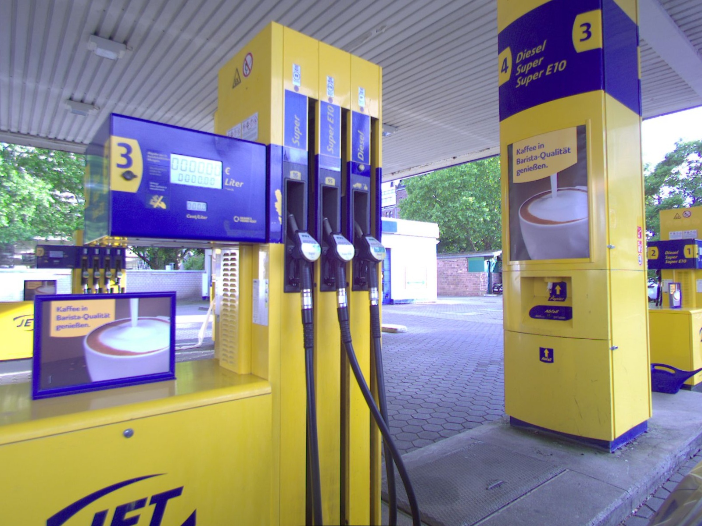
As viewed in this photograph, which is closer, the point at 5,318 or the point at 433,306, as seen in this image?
the point at 5,318

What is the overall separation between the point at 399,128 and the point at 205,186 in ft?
2.96

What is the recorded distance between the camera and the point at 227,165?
4.54ft

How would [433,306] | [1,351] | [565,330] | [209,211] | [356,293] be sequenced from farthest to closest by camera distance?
[433,306]
[565,330]
[356,293]
[1,351]
[209,211]

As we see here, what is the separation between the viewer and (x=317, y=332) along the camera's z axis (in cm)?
1007

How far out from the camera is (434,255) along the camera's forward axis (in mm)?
25620

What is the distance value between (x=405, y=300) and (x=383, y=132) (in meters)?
22.5

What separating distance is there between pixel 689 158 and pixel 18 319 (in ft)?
98.4

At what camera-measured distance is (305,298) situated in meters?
20.1

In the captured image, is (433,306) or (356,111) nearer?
(356,111)

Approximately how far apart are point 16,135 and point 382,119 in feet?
39.9

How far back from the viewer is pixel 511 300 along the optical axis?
12.4 feet

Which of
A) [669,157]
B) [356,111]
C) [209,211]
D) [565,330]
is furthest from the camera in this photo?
[669,157]

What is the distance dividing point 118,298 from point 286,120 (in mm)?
7144

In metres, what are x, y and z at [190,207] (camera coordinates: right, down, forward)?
(-0.46, -0.15, 1.25)

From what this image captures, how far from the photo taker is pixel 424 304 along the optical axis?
925 inches

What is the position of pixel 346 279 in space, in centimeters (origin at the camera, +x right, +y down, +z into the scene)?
(-12, 41, 1097)

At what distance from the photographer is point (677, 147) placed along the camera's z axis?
74.8 ft

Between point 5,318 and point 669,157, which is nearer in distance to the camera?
point 5,318

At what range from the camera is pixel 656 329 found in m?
5.27

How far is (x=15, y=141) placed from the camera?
1050cm

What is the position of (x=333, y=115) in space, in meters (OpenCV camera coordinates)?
(-0.07, -0.55, 1.67)

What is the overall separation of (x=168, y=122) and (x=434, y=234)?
81.8 feet
